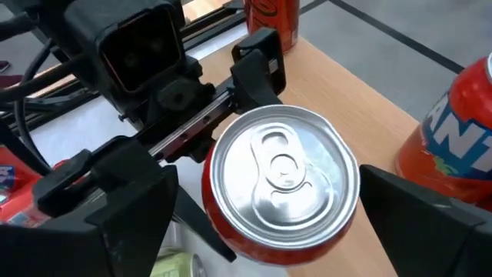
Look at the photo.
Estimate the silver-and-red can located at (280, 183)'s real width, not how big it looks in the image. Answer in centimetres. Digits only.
5.8

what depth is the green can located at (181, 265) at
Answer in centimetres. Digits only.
29.7

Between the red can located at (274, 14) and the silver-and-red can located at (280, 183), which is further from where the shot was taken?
red can

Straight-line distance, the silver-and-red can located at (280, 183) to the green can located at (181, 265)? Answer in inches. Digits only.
10.3

